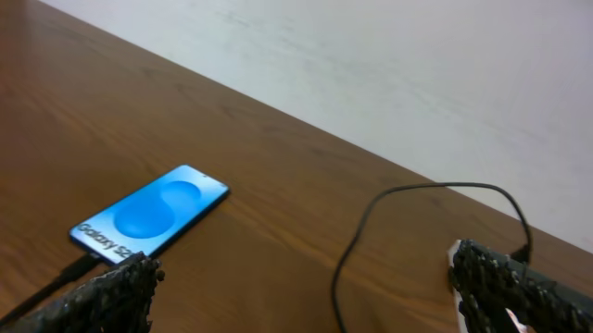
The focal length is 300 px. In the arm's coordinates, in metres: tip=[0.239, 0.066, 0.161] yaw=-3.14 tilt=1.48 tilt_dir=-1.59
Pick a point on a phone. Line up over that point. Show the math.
Phone: pixel (139, 226)
Where the gripper would land: below the image
Offset right in the image ≈ -0.109 m
Offset up in the image ≈ 0.155 m
Image right, in the arm's axes = (cos(yaw), sin(yaw)) = (cos(-3.14), sin(-3.14)) = (-1.000, -0.002)
Image up, in the arm's axes = (-sin(yaw), cos(yaw)) = (0.002, -1.000)
Move = offset right × image right + offset up × image up = -0.109 × (-1.000, -0.002) + 0.155 × (0.002, -1.000) = (0.109, -0.155) m
Target = tip + move = (0.239, 0.066) + (0.109, -0.155) = (0.348, -0.089) m
Distance to move = √(0.109² + (-0.155)²) = 0.189 m
Lined up before the move (within 0.02 m)? 0.189 ≥ 0.02, so no
